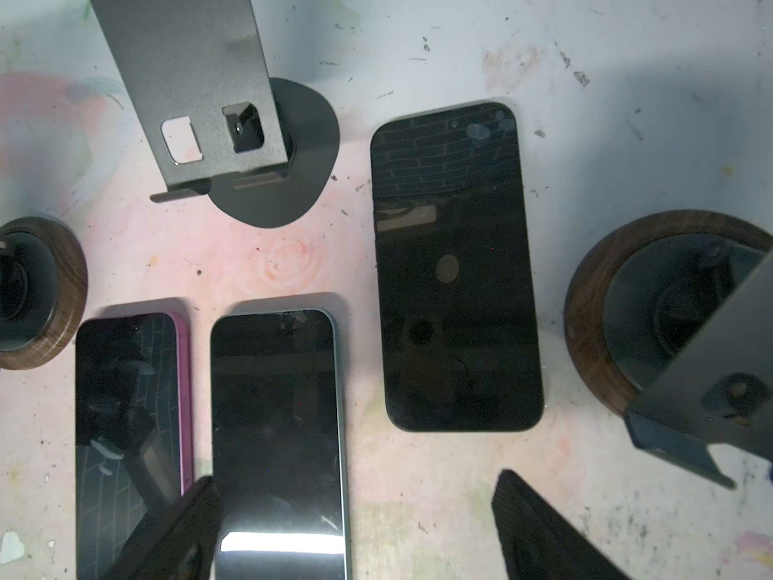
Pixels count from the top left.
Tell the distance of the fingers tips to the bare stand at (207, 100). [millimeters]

143 mm.

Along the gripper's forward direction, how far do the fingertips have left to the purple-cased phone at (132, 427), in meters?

0.074 m.

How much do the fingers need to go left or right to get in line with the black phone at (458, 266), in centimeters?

5.4 cm right.

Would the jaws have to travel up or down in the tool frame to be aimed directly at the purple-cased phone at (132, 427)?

Down.

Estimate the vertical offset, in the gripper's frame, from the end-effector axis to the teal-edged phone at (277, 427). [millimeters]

42 mm down.

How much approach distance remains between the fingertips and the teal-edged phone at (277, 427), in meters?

0.063 m.

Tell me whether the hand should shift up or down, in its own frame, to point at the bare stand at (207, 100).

Up.

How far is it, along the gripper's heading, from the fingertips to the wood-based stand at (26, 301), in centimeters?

12.3 cm.

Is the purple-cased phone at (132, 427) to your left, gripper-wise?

Yes.

